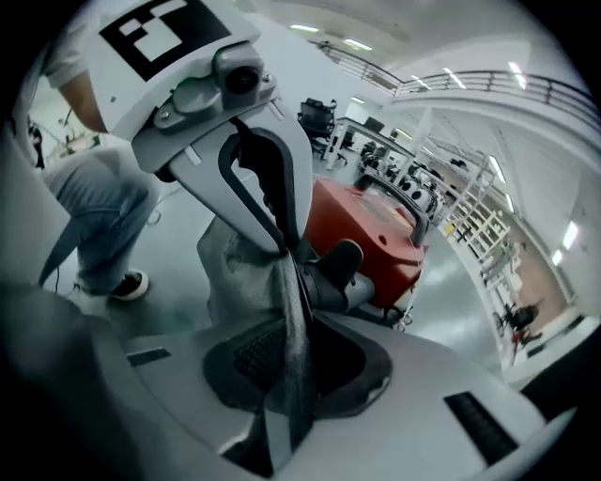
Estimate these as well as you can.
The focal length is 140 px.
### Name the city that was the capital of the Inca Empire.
Cusco was the capital of the Inca Empire.

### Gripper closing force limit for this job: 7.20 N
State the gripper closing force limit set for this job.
7.20 N

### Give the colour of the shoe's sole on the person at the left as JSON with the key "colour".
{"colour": "white"}

### Say the depth of the spot at x=371, y=230.
roughly 13.9 centimeters

### Do you think point x=310, y=318 or point x=344, y=292 is closer to the camera?
point x=310, y=318

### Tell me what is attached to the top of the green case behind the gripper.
The case behind the gripper is red, not green, and it has a dark handle on top.

### Estimate the real-world distance between the spot at x=371, y=230 and point x=310, y=318.
roughly 10.4 centimeters

### Estimate the distance from the camera to point x=263, y=238.
roughly 10.0 centimeters

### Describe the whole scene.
A gripper is seen close up through a round fisheye view, with its jaws closed on a strip of grey material. Behind it are a bulky object with a dark handle and a person in jeans on the left. The background is a large bright indoor space with shelving, a desk chair and a railed upper level.

